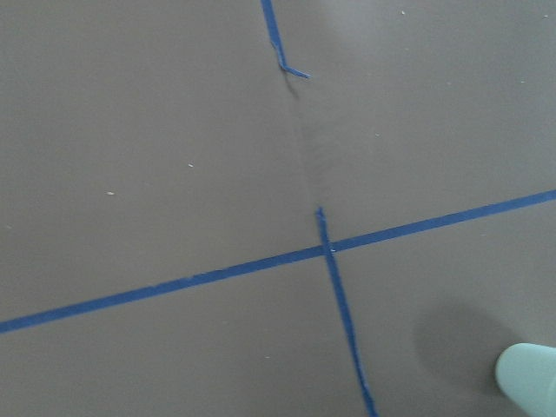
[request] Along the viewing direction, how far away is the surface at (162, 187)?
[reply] 36.3 cm
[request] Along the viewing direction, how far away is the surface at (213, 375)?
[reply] 36.4 cm
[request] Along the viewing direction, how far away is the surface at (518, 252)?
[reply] 40.0 cm
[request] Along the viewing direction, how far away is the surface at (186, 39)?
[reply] 36.8 cm
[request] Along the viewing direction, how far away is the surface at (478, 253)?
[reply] 39.5 cm
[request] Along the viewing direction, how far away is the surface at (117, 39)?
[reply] 36.2 cm
